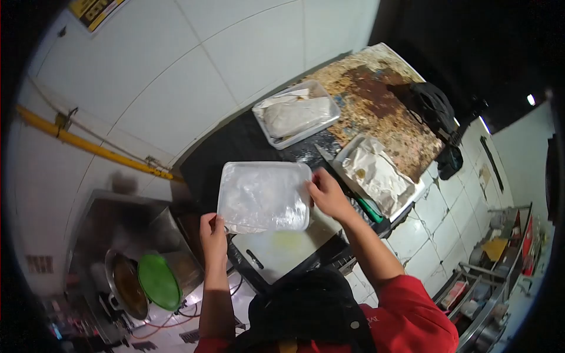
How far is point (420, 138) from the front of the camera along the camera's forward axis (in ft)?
1.783

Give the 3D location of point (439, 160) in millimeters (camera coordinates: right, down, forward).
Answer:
(1728, -220, 1441)

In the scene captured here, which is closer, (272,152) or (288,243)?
(288,243)

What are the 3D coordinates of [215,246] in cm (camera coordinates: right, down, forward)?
(-16.1, 15.7, 39.1)

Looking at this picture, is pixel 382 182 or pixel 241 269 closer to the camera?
pixel 382 182

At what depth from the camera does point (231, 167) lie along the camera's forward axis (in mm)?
485

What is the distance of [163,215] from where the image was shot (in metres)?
0.888

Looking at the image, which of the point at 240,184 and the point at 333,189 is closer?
the point at 333,189

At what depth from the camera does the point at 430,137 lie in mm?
541

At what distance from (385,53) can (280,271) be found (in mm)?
1059

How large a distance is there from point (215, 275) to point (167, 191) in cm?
84.4

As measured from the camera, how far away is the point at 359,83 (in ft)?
1.982

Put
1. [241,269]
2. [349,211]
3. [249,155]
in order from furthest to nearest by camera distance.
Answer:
[249,155] → [241,269] → [349,211]

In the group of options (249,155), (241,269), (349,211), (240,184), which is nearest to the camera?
(349,211)

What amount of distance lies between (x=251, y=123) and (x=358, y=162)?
366mm

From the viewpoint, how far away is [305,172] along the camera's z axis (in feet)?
1.454

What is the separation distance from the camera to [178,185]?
3.469 feet

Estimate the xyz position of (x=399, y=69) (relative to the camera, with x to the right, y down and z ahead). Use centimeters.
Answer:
(55.2, -52.5, 60.9)

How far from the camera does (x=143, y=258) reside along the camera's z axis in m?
0.611

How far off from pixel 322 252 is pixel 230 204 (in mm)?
308

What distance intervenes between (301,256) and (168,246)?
77.6 centimetres

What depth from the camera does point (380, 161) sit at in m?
0.504

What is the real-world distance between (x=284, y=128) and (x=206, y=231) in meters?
0.363
